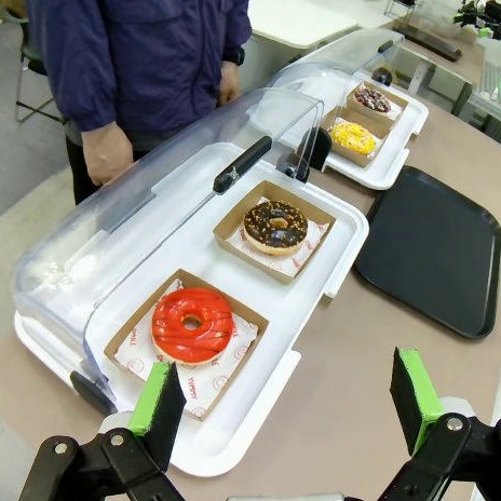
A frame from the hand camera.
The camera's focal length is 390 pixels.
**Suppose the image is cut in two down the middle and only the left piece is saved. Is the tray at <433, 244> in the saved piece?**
no

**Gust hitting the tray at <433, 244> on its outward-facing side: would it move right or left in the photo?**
left

